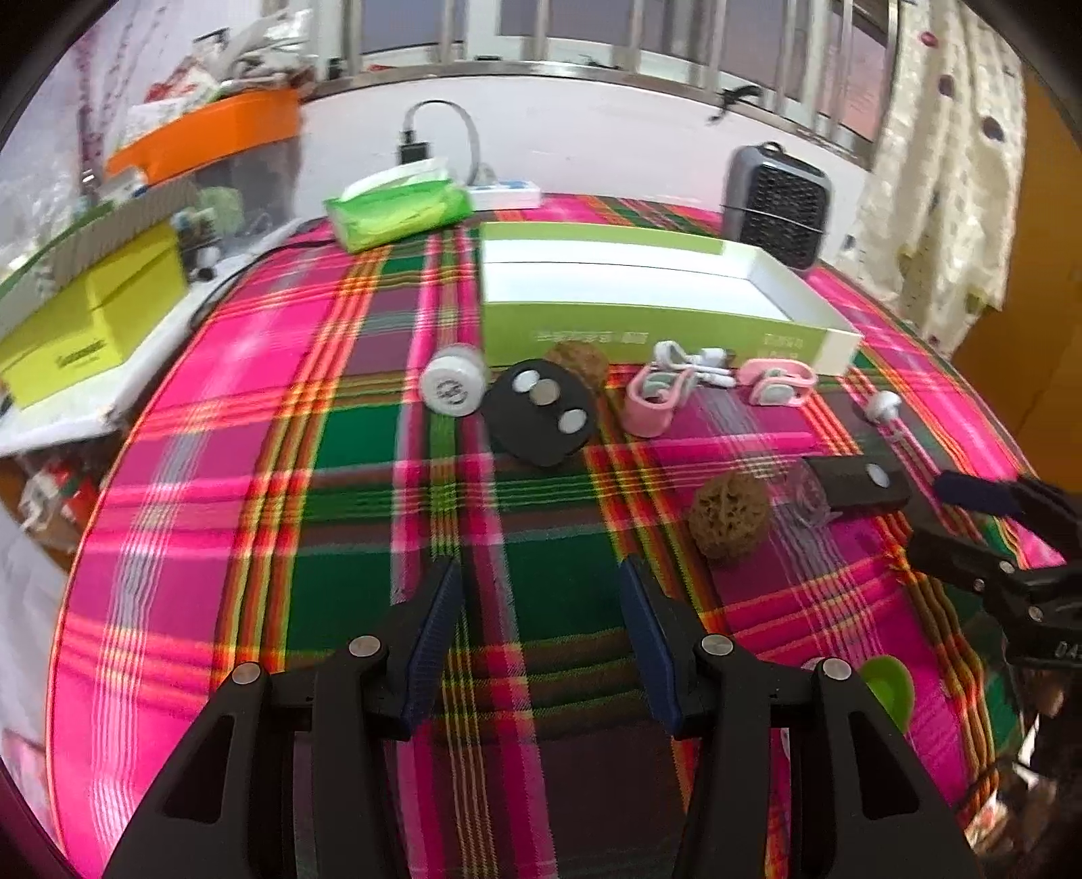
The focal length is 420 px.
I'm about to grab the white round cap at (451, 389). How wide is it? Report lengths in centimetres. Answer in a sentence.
The width of the white round cap at (451, 389) is 2.7 centimetres.
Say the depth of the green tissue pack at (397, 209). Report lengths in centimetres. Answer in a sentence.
In this image, the depth of the green tissue pack at (397, 209) is roughly 33.1 centimetres.
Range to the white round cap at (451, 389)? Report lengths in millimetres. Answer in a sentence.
The z-distance from the camera to the white round cap at (451, 389) is 166 millimetres.
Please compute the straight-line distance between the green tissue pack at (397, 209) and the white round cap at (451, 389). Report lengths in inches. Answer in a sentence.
Going straight from the green tissue pack at (397, 209) to the white round cap at (451, 389) covers 11.3 inches.
